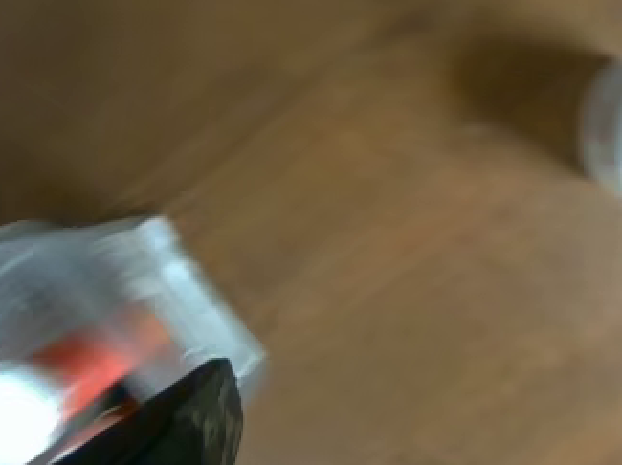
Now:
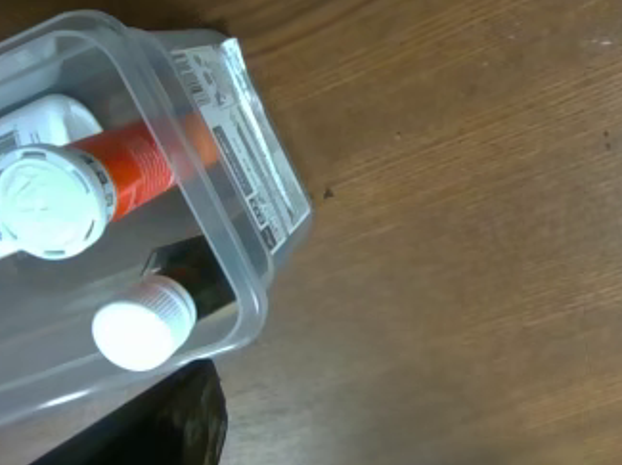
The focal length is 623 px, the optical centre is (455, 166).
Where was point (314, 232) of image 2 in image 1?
[270, 369]
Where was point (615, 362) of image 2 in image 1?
[578, 415]
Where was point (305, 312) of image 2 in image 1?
[276, 450]
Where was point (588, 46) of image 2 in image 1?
[463, 135]
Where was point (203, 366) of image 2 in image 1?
on the gripper
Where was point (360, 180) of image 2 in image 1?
[297, 307]
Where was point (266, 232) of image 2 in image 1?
hidden
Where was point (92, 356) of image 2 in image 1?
out of view
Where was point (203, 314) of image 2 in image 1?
out of view
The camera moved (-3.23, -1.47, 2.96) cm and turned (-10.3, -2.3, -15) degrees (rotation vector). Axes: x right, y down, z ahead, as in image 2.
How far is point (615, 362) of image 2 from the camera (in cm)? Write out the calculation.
Same point in image 1: (578, 415)
Lens distortion: small
Without the rotation = (578, 415) rotated by (10.3, 2.3, 15) degrees = (545, 320)
Disparity in x = 545 − 615 = -70 px
Pixels from centre = 545 − 455 = 90 px
Depth = (focal length × move right − pixels from centre × move ahead) ÷ disparity = (623 × (-3.23) − 90 × 2.96) ÷ (-70) = (-2012.29 − 266.4) ÷ (-70) = -2278.69 ÷ (-70) = 32.6 cm
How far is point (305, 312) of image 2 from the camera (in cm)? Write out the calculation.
Same point in image 1: (276, 450)
Lens distortion: small
Without the rotation = (276, 450) rotated by (10.3, 2.3, 15) degrees = (263, 275)
Disparity in x = 263 − 305 = -42 px
Pixels from centre = 263 − 455 = -192 px
Depth = (focal length × move right − pixels from centre × move ahead) ÷ disparity = (623 × (-3.23) − (-192) × 2.96) ÷ (-42) = (-2012.29 − (-568.32)) ÷ (-42) = -1443.97 ÷ (-42) = 34.4 cm
